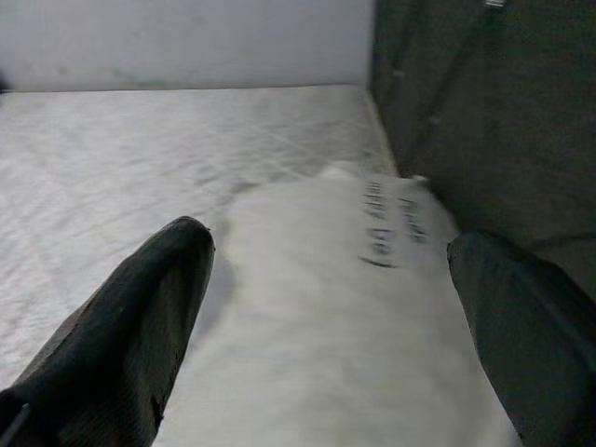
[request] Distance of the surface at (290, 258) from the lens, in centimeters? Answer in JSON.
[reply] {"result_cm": 35.6}
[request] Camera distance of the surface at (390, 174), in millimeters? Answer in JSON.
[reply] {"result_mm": 784}
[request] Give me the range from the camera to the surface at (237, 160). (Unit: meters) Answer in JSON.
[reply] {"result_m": 0.857}
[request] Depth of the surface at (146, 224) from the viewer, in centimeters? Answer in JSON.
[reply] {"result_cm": 68.8}
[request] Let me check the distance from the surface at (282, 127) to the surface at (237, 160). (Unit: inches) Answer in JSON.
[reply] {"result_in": 7.3}
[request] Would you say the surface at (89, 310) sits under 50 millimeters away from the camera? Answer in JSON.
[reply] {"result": false}
